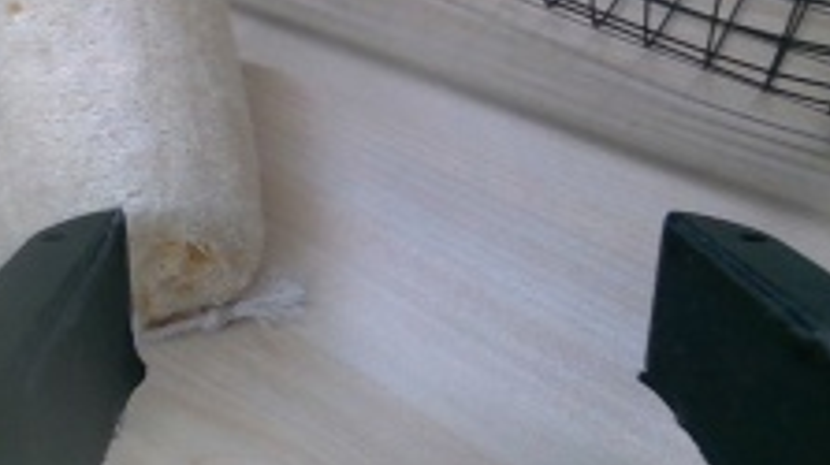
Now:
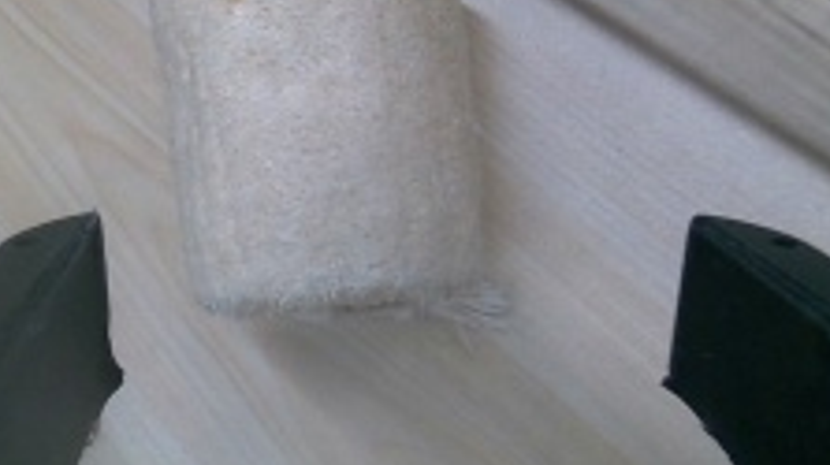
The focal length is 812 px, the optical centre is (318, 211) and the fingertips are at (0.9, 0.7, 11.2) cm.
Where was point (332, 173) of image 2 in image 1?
[94, 124]
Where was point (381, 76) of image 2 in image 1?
[140, 51]
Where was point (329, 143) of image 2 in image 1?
[91, 102]
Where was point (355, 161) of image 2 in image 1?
[114, 113]
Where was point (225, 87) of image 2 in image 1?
[3, 74]
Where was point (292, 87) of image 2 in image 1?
[62, 67]
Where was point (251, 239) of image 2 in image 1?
[23, 194]
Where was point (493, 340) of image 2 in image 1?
[295, 332]
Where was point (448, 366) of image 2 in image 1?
[257, 367]
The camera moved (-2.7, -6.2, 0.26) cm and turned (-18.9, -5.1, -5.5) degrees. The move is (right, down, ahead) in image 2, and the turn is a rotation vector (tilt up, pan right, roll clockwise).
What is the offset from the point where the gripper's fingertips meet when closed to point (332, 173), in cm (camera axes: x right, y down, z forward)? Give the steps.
In image 1: (94, 124)
Lens distortion: small
Without the rotation = (94, 124) rotated by (18.9, 5.1, 5.5) degrees = (176, -183)
Parallax in y = -183 - 173 = -356 px
Pixels from centre = -183 - 211 = -394 px
Depth = (focal length * move down - pixels from centre * move ahead) / parallax = (812 * (-6.2) - (-394) * 0.26) / (-356) = (-5034.4 - (-102.44)) / (-356) = -4931.96 / (-356) = 13.9 cm
Right of the camera = (x - centre x) * depth / focal length = (332 - 318) * 13.9 / 812 = 0.2 cm
Down from the camera = (y - centre y) * depth / focal length = (173 - 211) * 13.9 / 812 = -0.7 cm
Offset = (right, down, depth) - fingertips = (0.2, -0.7, 13.9) - (0.9, 0.7, 11.2) = (-0.7, -1.4, 2.7) cm
If I closed now, would that point be between the fingertips? no
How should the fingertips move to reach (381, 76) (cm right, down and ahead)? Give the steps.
In image 1: (140, 51)
Lens distortion: small
Without the rotation = (140, 51) rotated by (18.9, 5.1, 5.5) degrees = (228, -269)
Parallax in y = -269 - 76 = -345 px
Pixels from centre = -269 - 211 = -480 px
Depth = (focal length * move down - pixels from centre * move ahead) / parallax = (812 * (-6.2) - (-480) * 0.26) / (-345) = (-5034.4 - (-124.8)) / (-345) = -4909.6 / (-345) = 14.2 cm
Right of the camera = (x - centre x) * depth / focal length = (381 - 318) * 14.2 / 812 = 1.1 cm
Down from the camera = (y - centre y) * depth / focal length = (76 - 211) * 14.2 / 812 = -2.4 cm
Offset = (right, down, depth) - fingertips = (1.1, -2.4, 14.2) - (0.9, 0.7, 11.2) = (0.2, -3.1, 3.0) cm
If I closed now, would that point be between the fingertips? no
